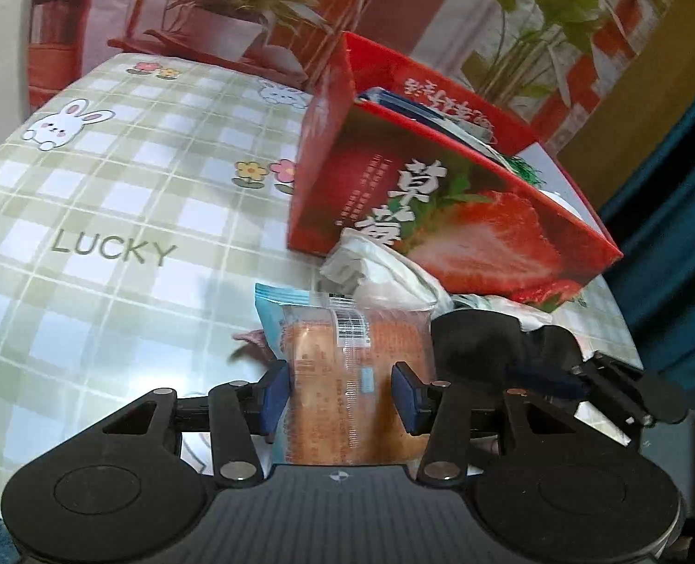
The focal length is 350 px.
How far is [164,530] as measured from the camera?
0.128 feet

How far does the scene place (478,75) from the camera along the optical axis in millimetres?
535

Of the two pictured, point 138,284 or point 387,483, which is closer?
point 387,483

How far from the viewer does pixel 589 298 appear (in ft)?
1.562

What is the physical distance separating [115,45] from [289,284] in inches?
27.27

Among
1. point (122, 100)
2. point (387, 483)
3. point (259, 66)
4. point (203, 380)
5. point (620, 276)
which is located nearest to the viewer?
point (387, 483)

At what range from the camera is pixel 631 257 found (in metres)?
0.638

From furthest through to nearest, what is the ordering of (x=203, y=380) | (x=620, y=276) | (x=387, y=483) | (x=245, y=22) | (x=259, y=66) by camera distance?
(x=620, y=276) → (x=259, y=66) → (x=245, y=22) → (x=203, y=380) → (x=387, y=483)

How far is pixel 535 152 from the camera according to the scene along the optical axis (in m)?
0.413

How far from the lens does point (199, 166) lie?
279mm

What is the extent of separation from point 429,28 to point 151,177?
0.528 m

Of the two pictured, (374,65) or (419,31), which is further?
(419,31)

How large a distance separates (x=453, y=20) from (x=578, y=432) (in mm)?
648

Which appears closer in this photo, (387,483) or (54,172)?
(387,483)

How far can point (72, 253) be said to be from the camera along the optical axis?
17.9 cm

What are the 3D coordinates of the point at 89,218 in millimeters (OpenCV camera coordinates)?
(-191, -48, 200)

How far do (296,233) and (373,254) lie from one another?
0.230ft

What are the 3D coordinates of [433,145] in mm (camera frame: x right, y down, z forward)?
(52, -84, 195)

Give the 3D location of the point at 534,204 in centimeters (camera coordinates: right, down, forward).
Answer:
(14.1, -5.8, 22.8)

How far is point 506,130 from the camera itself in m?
0.409

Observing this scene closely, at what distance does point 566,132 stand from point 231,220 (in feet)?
2.360

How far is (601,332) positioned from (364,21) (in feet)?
2.125

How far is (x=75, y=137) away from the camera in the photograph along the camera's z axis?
0.233m
